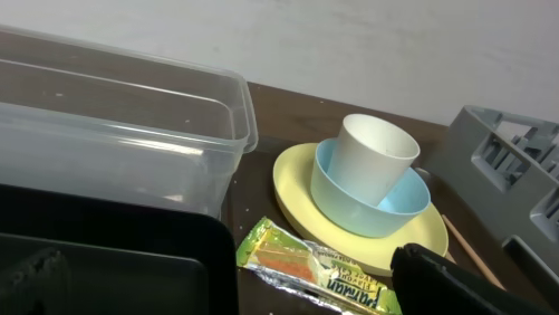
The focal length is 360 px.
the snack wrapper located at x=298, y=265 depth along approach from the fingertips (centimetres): 15.3
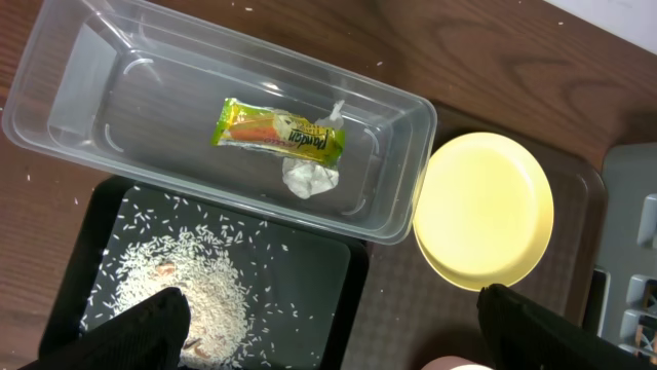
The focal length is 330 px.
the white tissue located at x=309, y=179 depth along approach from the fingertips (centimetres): 23.9
